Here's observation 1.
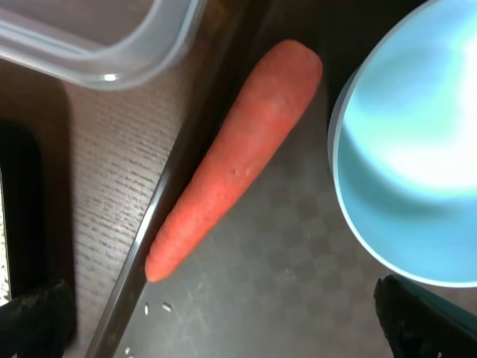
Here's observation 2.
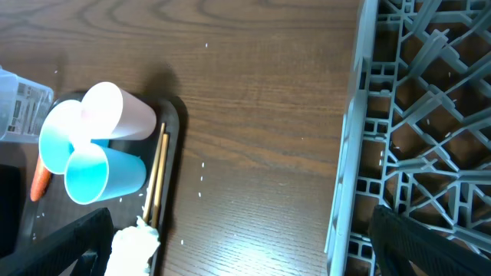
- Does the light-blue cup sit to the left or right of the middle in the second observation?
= left
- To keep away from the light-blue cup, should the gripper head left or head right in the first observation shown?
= left
